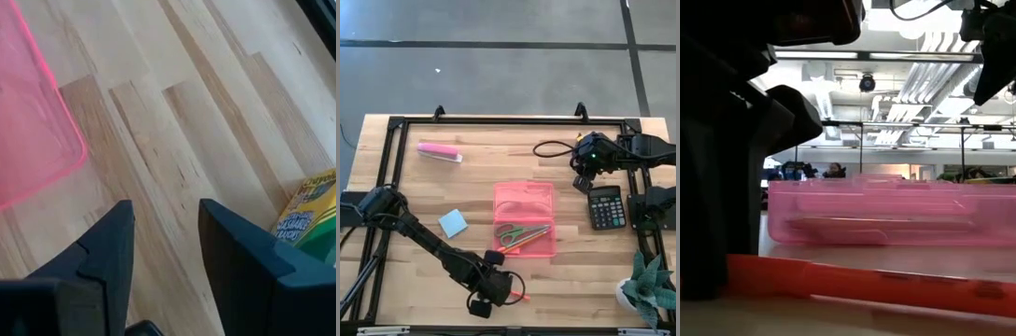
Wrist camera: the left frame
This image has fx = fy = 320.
Q: I need to line up with the small yellow-green box located at <328, 212>. How far sideways? (in inches) No need to be exact. Number only. Use signs: + is left.
A: -5
Q: So how far away from us is the small yellow-green box located at <328, 212> in this picture? (in inches) No need to be exact. Number only.
A: 9
Q: camera image wise should i go up or down to be aiming at the small yellow-green box located at <328, 212>
A: down
